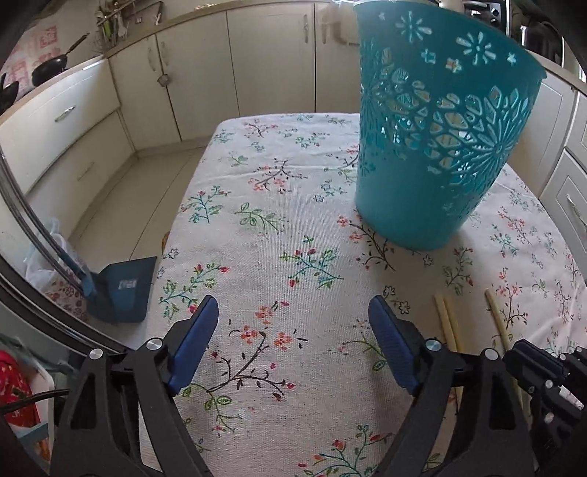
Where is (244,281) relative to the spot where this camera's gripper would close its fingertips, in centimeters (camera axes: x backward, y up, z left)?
(-1.1, 0.7, 3.1)

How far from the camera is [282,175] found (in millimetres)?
211

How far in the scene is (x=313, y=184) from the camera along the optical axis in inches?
8.00

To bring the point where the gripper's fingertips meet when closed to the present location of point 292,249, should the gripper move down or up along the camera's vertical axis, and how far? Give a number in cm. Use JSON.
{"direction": "up", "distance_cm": 2.7}

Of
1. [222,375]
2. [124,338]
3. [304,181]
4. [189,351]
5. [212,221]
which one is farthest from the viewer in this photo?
[124,338]

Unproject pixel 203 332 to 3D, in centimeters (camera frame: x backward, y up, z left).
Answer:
(-9.0, -4.3, 4.0)

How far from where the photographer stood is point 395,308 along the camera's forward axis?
0.416ft

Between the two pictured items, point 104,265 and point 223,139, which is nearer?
point 223,139

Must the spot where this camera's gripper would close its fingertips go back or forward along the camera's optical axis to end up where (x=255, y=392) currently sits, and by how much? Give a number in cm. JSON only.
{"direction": "back", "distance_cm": 3.3}

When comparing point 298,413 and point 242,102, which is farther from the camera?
point 242,102

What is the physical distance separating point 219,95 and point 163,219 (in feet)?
2.10

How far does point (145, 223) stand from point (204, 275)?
0.85 meters

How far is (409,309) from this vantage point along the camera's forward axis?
12.5cm

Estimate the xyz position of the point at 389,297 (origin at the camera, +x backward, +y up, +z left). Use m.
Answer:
(-0.132, -0.038, -0.062)

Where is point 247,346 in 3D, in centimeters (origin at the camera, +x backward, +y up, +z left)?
(-11.5, -6.1, 2.5)

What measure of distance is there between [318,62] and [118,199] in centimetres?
117.1

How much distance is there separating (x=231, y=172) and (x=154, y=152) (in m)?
1.29

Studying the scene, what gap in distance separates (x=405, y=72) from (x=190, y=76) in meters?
1.13

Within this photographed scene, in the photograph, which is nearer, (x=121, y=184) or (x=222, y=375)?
(x=222, y=375)

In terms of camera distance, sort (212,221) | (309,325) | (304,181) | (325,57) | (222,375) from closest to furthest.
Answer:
1. (222,375)
2. (309,325)
3. (212,221)
4. (304,181)
5. (325,57)

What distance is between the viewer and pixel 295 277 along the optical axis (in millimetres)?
144

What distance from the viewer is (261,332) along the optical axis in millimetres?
120

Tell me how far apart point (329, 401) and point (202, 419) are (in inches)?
2.71

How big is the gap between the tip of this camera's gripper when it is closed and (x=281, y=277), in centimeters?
1.8

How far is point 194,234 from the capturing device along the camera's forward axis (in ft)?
0.55

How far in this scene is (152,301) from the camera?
0.425 ft

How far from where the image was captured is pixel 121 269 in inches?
24.95
